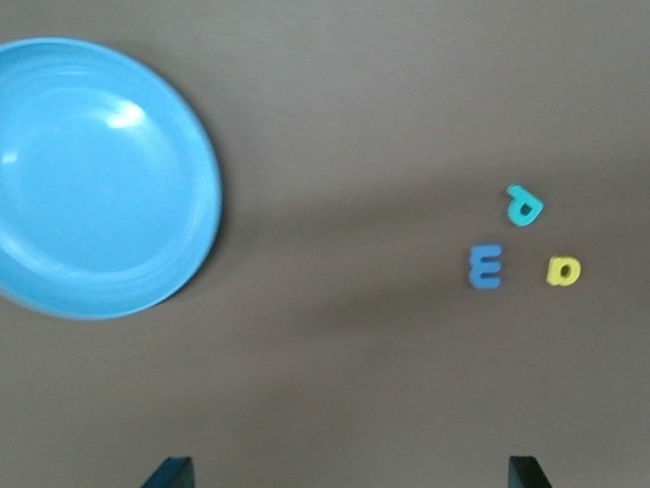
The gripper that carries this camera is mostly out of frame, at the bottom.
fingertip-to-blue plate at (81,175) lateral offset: Left 21cm
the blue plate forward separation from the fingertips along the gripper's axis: 23cm
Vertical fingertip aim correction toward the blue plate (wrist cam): Up
